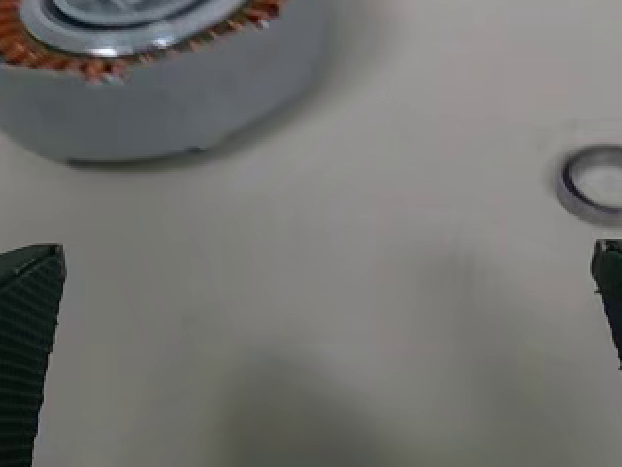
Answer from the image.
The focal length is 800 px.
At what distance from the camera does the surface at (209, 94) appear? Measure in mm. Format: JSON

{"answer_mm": 167}

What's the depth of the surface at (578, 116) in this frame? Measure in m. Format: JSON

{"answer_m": 0.178}

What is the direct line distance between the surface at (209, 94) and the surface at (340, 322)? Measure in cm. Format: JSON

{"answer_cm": 5.6}

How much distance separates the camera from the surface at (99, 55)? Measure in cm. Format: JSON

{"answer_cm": 16.9}

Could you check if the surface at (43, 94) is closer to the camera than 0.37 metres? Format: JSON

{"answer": true}

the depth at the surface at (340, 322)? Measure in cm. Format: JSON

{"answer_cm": 14.7}

